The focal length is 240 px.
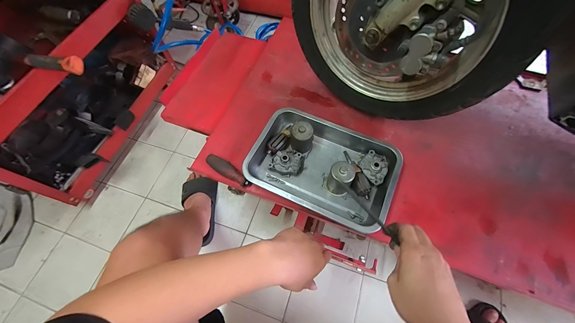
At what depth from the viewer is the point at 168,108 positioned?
2.126 feet

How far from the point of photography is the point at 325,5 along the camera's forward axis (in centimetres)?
50.0

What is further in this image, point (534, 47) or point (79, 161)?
point (79, 161)

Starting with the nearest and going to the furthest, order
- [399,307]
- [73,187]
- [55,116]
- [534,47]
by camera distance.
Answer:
[399,307], [534,47], [73,187], [55,116]

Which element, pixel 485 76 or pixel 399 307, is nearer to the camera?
pixel 399 307

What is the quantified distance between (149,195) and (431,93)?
94.0 centimetres

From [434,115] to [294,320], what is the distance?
663 millimetres

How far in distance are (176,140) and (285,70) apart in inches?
21.92

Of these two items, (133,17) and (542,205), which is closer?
(542,205)

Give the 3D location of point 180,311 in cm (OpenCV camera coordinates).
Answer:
(-12.5, 17.5, 28.3)

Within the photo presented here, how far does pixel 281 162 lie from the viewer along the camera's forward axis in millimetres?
544

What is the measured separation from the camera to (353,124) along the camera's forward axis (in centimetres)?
61.4

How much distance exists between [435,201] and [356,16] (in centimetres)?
40.5

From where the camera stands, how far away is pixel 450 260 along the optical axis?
469mm

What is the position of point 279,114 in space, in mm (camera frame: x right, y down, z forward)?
(-20, -112, 582)

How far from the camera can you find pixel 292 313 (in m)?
0.721

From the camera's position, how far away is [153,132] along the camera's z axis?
101.6 cm

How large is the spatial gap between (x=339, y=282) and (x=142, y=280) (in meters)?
0.608

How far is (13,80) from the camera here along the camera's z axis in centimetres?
61.1

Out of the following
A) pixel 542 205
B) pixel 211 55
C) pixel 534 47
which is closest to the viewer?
pixel 534 47

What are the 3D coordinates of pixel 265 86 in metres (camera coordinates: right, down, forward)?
(-0.061, -0.208, 0.675)

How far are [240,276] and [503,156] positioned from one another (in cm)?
63.1

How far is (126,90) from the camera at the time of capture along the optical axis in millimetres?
977
